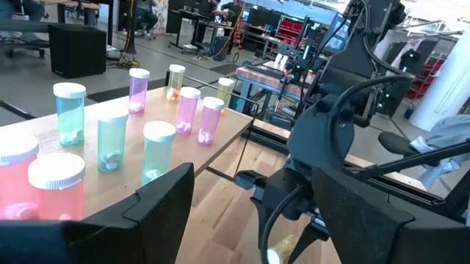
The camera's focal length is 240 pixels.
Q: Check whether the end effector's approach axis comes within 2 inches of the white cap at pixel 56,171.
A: no
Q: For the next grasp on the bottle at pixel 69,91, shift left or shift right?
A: left
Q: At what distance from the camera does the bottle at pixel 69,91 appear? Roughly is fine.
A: approximately 9 inches
